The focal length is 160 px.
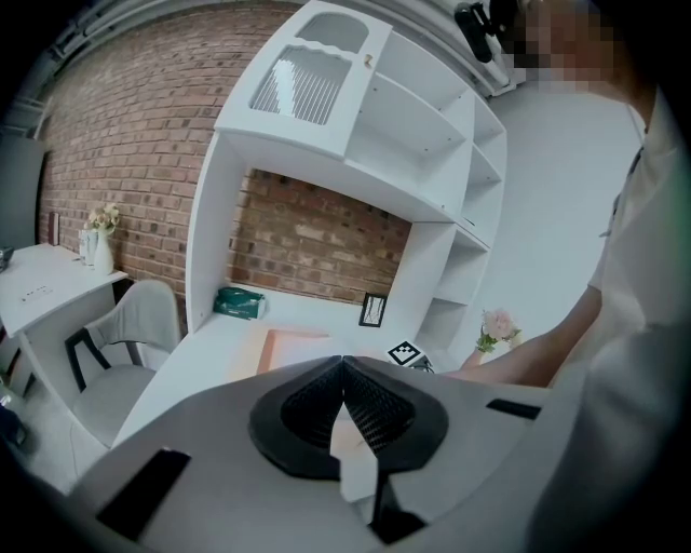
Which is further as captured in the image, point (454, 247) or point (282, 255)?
point (454, 247)

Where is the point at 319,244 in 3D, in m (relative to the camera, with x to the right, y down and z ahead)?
(-0.102, -0.138, 0.676)

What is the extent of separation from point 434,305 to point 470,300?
7.67 inches

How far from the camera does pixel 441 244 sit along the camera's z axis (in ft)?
1.685

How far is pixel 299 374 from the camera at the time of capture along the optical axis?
0.079 meters

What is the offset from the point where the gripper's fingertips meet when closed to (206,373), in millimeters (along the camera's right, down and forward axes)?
(-305, 156, 152)

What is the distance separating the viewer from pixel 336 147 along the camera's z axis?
0.973ft

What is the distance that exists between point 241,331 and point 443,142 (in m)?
0.982

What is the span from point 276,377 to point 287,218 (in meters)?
0.637

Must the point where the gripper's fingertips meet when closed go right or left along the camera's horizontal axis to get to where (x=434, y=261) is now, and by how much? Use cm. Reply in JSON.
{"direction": "right", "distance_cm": 31.5}

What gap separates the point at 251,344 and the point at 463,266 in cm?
87.4

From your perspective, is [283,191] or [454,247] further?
[454,247]

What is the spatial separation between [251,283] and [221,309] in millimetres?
197

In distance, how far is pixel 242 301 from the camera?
0.485 m

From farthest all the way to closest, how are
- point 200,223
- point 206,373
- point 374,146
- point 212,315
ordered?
1. point 374,146
2. point 212,315
3. point 200,223
4. point 206,373

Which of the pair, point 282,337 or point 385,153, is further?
point 385,153

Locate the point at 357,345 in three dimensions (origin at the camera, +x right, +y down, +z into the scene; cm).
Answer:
(5.4, 24.9, 56.8)

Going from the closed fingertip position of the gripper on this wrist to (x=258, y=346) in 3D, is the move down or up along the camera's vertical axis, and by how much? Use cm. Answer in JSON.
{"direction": "down", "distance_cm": 10.3}

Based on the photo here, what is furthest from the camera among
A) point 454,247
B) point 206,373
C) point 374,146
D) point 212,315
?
point 454,247

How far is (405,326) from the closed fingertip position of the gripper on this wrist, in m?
0.568

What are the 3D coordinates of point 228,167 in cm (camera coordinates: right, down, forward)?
(-31.0, -29.6, 33.6)

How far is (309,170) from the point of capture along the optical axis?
1.351 ft

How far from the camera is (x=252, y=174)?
0.522m

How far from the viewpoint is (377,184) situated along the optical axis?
39.5 centimetres

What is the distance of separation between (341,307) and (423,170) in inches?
27.99

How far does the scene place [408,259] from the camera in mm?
663

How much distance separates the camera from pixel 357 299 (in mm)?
803
